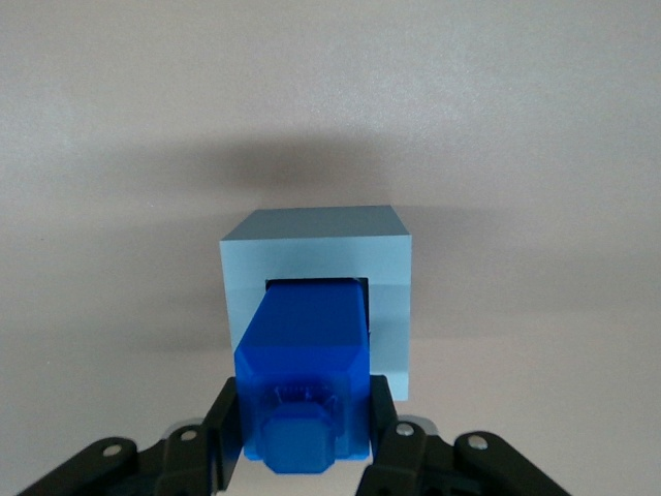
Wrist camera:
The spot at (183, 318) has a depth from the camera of 0.287 meters.
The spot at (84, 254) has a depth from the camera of 0.274 meters.
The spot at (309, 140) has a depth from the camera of 0.250 meters.
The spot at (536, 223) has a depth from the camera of 0.263 meters.
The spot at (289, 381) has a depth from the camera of 0.129 meters.
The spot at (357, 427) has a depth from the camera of 0.132 meters.
